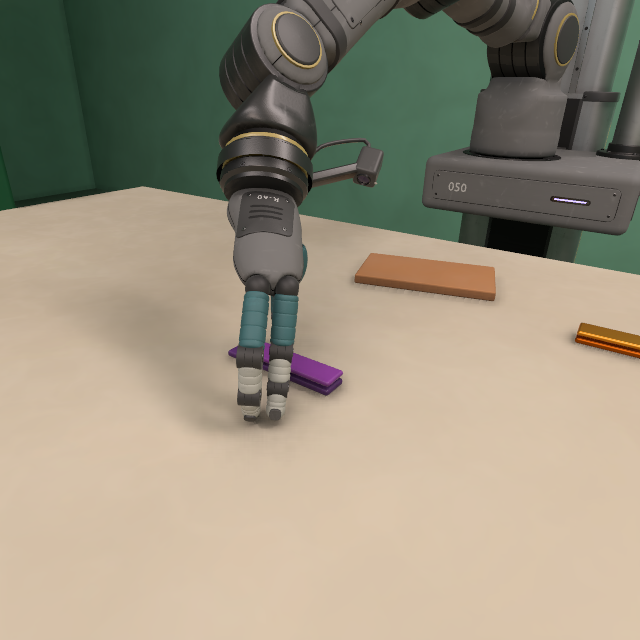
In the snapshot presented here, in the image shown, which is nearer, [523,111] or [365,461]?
[365,461]

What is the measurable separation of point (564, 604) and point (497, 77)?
0.74 metres

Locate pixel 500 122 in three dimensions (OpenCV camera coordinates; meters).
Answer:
(0.268, -0.293, 0.711)

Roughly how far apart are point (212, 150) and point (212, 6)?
3.149ft

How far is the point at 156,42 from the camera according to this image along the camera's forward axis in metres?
3.70

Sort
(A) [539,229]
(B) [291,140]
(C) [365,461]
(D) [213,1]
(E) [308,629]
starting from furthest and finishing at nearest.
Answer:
(D) [213,1] > (A) [539,229] > (B) [291,140] > (C) [365,461] > (E) [308,629]

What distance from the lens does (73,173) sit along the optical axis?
4542mm

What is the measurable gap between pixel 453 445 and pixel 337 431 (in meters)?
0.07

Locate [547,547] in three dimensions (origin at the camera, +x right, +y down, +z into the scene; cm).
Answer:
(10.1, 10.1, 21.4)

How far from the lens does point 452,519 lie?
0.744 feet

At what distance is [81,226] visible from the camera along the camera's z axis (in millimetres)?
672

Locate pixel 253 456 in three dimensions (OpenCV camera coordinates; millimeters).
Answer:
(-36, 75, 262)

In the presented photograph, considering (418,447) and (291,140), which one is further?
(291,140)

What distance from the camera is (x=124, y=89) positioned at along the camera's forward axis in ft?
13.35

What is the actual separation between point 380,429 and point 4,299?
372 millimetres

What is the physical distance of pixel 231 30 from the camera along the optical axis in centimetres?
331.3

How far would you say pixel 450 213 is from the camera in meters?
2.94

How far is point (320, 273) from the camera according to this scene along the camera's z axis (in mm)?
525

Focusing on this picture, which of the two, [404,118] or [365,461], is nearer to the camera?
[365,461]

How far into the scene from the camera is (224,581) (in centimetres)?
19.5

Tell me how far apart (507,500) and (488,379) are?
11.4 cm

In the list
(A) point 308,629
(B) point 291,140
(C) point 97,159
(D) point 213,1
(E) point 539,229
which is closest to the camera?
(A) point 308,629

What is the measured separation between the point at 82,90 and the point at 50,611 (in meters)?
5.15
